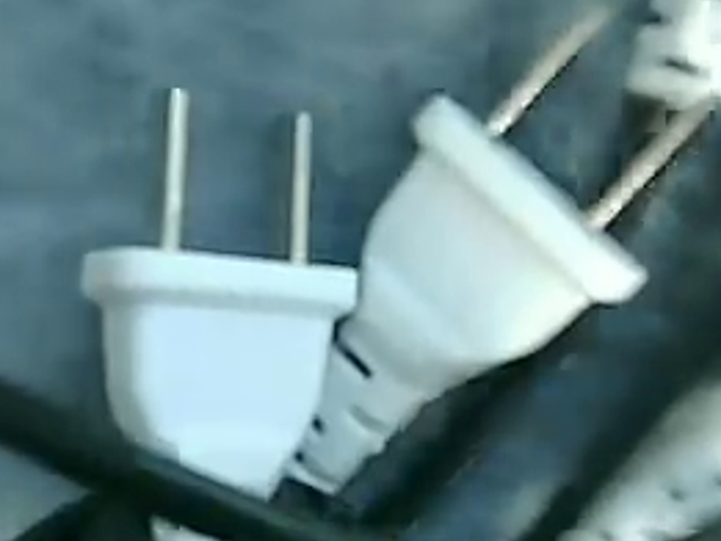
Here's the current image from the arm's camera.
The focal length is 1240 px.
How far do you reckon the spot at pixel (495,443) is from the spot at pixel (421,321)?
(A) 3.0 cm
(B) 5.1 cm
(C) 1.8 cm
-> C
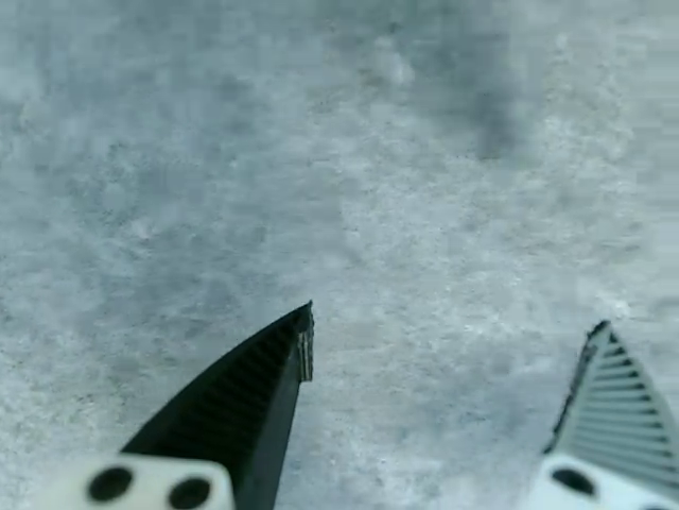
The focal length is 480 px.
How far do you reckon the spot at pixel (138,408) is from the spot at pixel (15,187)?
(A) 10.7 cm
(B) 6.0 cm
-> A
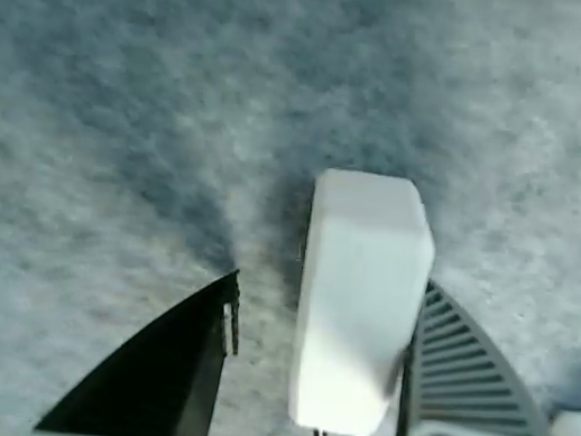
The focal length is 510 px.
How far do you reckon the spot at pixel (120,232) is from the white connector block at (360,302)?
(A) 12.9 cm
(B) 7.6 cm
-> B
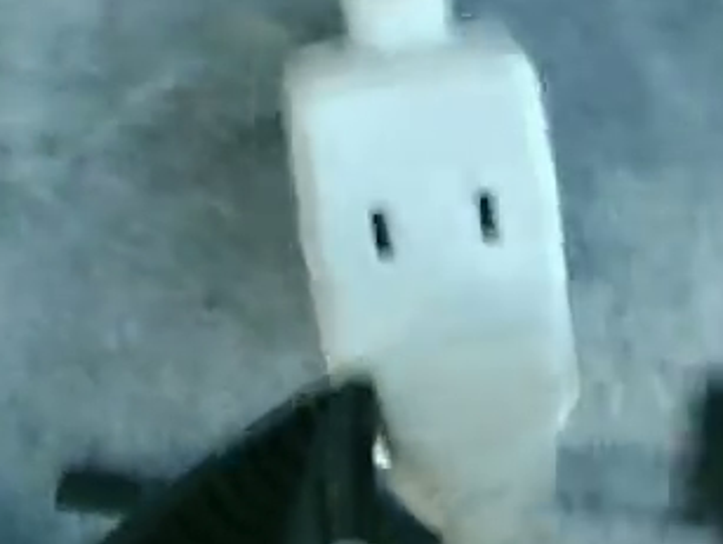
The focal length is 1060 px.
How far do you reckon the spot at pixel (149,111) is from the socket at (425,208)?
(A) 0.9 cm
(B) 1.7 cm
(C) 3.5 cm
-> C
